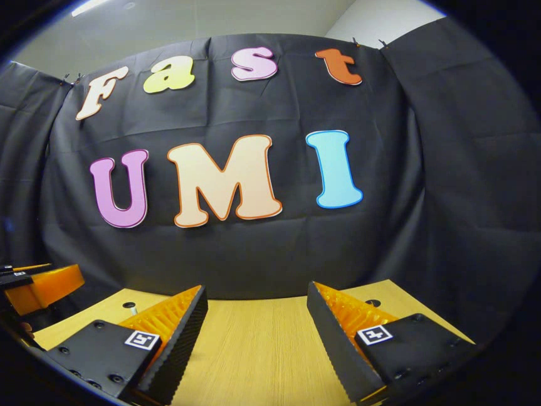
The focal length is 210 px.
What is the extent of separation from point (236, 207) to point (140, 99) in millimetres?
639

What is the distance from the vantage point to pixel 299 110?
0.662 metres

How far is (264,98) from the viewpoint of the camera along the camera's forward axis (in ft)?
2.154

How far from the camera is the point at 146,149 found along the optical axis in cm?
58.4

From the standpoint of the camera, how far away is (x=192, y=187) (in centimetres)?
60.8

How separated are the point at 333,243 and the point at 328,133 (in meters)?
0.430

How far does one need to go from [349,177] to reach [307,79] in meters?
0.491

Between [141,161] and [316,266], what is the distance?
0.726m

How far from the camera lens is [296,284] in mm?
639

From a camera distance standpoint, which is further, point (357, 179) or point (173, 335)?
point (357, 179)

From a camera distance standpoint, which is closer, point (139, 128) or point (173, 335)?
point (173, 335)

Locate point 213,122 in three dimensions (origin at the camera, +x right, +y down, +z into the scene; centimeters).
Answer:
(-19.5, -31.8, 63.1)

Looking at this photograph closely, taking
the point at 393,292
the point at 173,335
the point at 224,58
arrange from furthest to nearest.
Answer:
the point at 224,58 > the point at 393,292 > the point at 173,335

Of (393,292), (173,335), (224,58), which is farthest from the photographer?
(224,58)

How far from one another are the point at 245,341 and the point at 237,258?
1.011 feet

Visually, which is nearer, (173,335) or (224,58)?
(173,335)

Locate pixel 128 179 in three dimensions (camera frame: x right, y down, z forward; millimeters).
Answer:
(-487, -93, 566)

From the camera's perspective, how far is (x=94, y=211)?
1.656ft

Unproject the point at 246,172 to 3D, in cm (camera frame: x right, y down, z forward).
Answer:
(-7.7, -11.1, 62.9)

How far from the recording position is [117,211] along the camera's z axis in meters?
0.545

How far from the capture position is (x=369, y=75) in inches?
27.58

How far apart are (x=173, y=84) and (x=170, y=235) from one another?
2.217 ft

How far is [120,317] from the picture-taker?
43.4 centimetres
